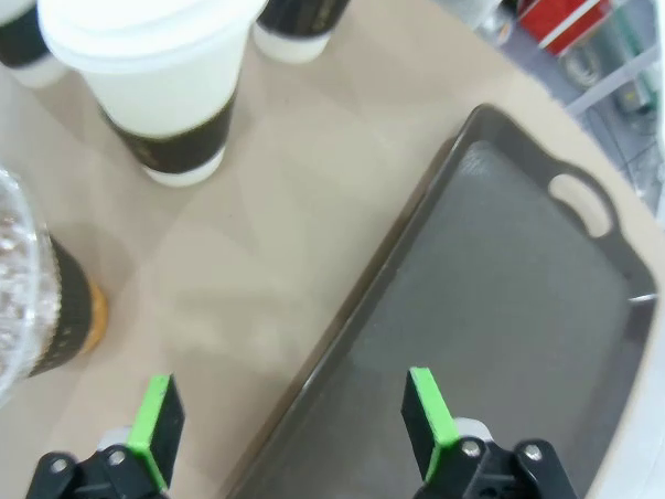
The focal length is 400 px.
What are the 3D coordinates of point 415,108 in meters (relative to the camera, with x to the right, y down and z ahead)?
(0.068, -0.116, 0.312)

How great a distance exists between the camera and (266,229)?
0.868 feet

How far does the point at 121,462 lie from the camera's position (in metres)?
0.082

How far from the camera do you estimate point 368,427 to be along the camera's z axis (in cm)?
25.4

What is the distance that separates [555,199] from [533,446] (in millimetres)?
300

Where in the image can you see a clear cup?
(32, 303)

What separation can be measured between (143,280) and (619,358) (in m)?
0.435

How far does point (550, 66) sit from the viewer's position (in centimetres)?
182.2

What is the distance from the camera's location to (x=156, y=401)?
4.38 inches

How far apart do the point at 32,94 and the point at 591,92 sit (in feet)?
6.788

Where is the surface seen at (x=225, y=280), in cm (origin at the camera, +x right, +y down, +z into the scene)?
(-6.9, 2.0, 25.2)

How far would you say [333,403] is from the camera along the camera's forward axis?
25.1cm

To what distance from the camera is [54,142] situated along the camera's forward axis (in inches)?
9.31

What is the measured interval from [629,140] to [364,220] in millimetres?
2474

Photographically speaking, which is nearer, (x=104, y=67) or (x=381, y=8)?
(x=104, y=67)

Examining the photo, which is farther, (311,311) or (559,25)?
(559,25)

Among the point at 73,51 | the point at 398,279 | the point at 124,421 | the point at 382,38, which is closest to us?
the point at 73,51

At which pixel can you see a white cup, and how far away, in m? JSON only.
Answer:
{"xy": [164, 75], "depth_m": 0.120}

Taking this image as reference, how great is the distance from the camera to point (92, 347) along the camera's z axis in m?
0.209
